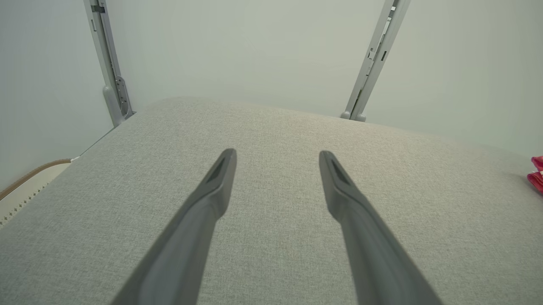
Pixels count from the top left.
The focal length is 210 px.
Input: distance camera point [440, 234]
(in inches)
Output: Around 10.4 in.
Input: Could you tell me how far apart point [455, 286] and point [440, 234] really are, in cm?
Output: Close to 6.3 cm.
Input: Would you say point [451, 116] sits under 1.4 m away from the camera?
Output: Yes.
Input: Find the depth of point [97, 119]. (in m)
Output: Around 0.738 m.
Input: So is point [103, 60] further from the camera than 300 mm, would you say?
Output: Yes.
